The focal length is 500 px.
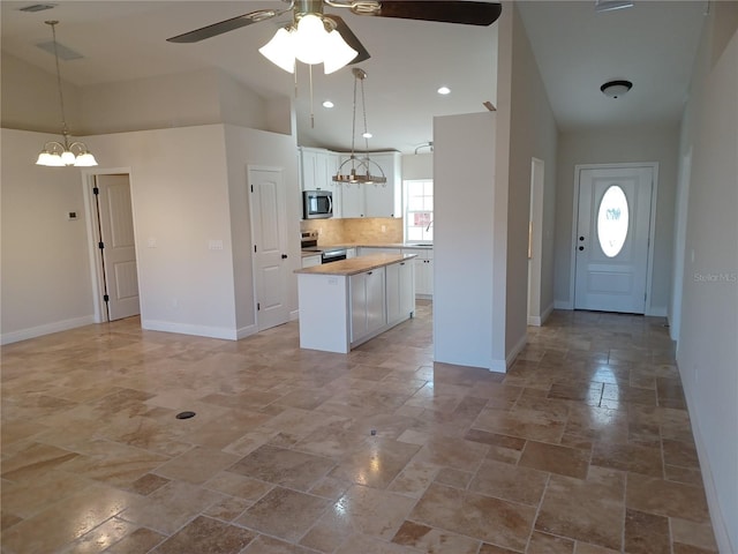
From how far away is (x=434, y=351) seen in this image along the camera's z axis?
5004mm

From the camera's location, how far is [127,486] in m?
2.84

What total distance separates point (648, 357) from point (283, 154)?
4843 mm

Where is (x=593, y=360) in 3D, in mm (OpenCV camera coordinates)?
(2224, 829, 4941)

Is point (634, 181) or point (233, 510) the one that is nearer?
point (233, 510)

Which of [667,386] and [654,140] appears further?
[654,140]

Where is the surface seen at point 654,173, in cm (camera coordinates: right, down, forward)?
(382, -138, 668)

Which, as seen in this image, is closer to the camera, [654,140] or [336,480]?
[336,480]

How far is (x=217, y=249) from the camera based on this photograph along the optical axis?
19.4ft

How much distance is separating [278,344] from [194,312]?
1294 mm

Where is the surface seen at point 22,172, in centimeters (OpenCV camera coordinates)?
(-414, -125, 595)

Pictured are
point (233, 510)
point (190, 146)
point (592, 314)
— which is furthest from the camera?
point (592, 314)

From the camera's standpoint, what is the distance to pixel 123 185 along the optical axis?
706cm

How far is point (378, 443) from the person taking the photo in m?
3.29

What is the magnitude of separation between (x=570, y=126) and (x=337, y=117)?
324 centimetres

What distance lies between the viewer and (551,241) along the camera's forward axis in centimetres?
709

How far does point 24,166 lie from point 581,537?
267 inches

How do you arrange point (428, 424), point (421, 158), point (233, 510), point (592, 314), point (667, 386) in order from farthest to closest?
point (421, 158)
point (592, 314)
point (667, 386)
point (428, 424)
point (233, 510)

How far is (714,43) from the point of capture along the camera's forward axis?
139 inches

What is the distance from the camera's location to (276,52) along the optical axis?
228 centimetres

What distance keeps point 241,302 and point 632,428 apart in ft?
14.1

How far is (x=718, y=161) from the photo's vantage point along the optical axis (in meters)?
2.85

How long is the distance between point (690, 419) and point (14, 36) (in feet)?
24.1
